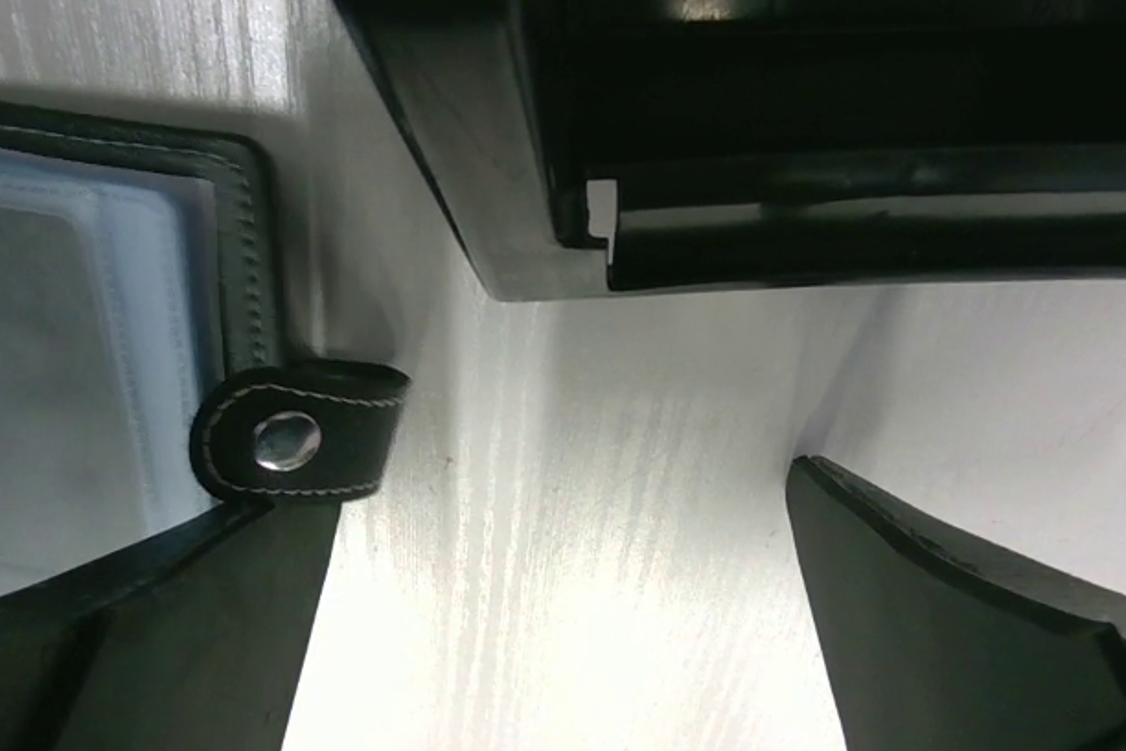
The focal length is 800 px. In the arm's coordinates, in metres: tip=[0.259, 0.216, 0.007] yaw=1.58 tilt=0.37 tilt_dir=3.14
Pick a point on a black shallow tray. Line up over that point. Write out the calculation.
Black shallow tray: at (1071, 67)
Where the gripper would land: (557, 464)
Offset right in the image ≈ 0.066 m
Offset up in the image ≈ 0.073 m
Image right, in the arm's axes = (cos(yaw), sin(yaw)) = (cos(1.58), sin(1.58)) = (-0.009, 1.000)
Image up, in the arm's axes = (-sin(yaw), cos(yaw)) = (-1.000, -0.009)
Move = offset right × image right + offset up × image up = 0.066 × (-0.009, 1.000) + 0.073 × (-1.000, -0.009) = (-0.074, 0.065) m
Target = tip + move = (0.259, 0.216) + (-0.074, 0.065) = (0.185, 0.281) m
Length of the move = √((-0.074)² + 0.065²) = 0.098 m
Lined up to begin with (within 0.02 m)? 0.098 ≥ 0.02, so no
